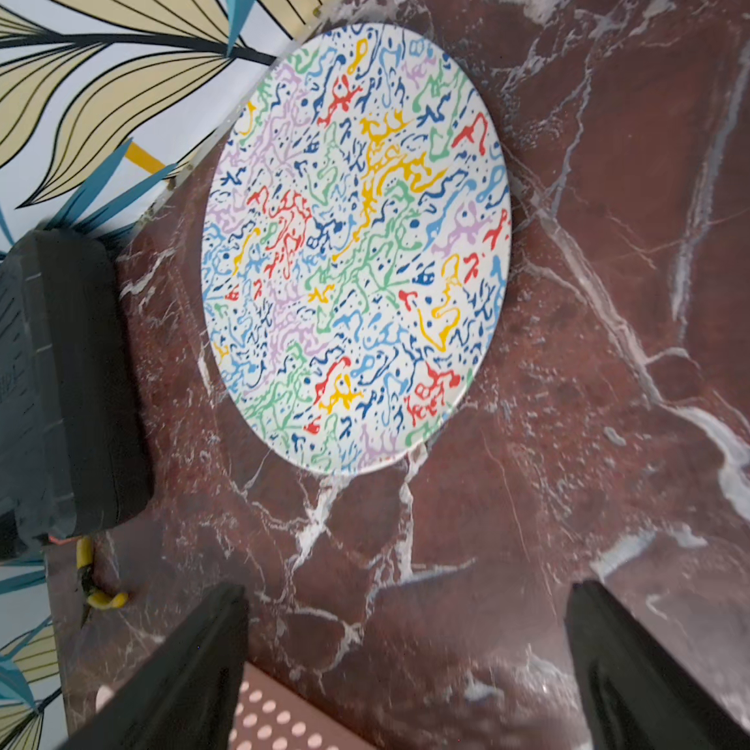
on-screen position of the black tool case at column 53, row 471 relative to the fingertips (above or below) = above
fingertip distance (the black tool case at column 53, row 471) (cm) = 42.2
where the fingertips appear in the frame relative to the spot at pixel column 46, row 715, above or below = above
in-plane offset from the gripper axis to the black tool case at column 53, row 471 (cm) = left 30.9 / down 16.9
